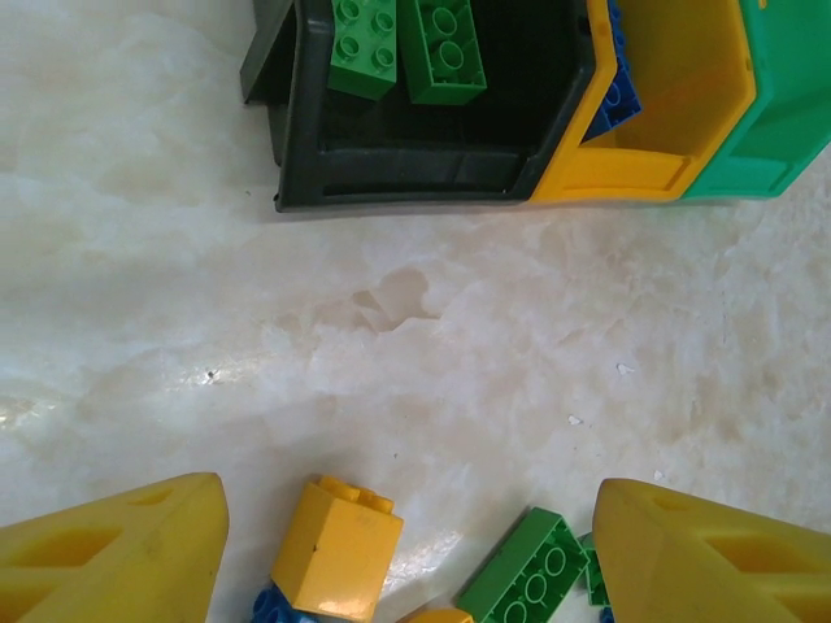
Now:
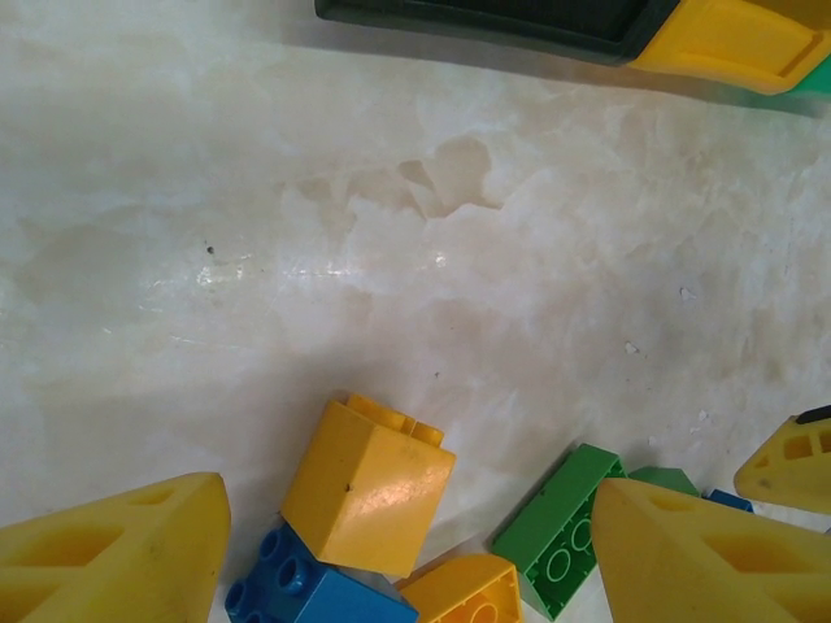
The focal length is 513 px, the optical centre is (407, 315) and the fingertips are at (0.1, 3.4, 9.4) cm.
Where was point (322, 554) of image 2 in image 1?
[296, 603]
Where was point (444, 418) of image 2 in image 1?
[405, 491]
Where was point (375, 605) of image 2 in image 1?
out of view
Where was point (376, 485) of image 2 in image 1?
[337, 546]
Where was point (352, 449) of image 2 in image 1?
[318, 518]
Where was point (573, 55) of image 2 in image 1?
[477, 203]
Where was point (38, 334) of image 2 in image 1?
[89, 446]
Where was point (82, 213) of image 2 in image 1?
[120, 358]
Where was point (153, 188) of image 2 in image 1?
[169, 335]
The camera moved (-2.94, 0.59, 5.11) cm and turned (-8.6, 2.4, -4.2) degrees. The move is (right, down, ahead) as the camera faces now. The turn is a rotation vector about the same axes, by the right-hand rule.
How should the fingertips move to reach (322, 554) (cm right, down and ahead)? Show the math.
Match in image 1: (296, 603)
Lens distortion: small
Without the rotation = (296, 603) rotated by (8.6, -2.4, 4.2) degrees = (265, 502)
Parallax in x = 265 - 322 = -57 px
Pixels from centre = 265 - 407 = -142 px
Depth = (focal length * move right - pixels from centre * move ahead) / parallax = (513 * (-2.94) - (-142) * 5.11) / (-57) = (-1508.22 - (-725.62)) / (-57) = -782.6 / (-57) = 13.7 cm
Right of the camera = (x - centre x) * depth / focal length = (322 - 407) * 13.7 / 513 = -2.3 cm
Down from the camera = (y - centre y) * depth / focal length = (554 - 315) * 13.7 / 513 = 6.4 cm
Offset = (right, down, depth) - fingertips = (-2.3, 6.4, 13.7) - (0.1, 3.4, 9.4) = (-2.4, 3.0, 4.3) cm
Between the fingers? no
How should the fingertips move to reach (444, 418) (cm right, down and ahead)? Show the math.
Match in image 1: (405, 491)
Lens distortion: small
Without the rotation = (405, 491) rotated by (8.6, -2.4, 4.2) degrees = (374, 407)
Parallax in x = 374 - 444 = -70 px
Pixels from centre = 374 - 407 = -33 px
Depth = (focal length * move right - pixels from centre * move ahead) / parallax = (513 * (-2.94) - (-33) * 5.11) / (-70) = (-1508.22 - (-168.63)) / (-70) = -1339.59 / (-70) = 19.1 cm
Right of the camera = (x - centre x) * depth / focal length = (444 - 407) * 19.1 / 513 = 1.4 cm
Down from the camera = (y - centre y) * depth / focal length = (418 - 315) * 19.1 / 513 = 3.8 cm
Offset = (right, down, depth) - fingertips = (1.4, 3.8, 19.1) - (0.1, 3.4, 9.4) = (1.3, 0.4, 9.7) cm
Between the fingers? no
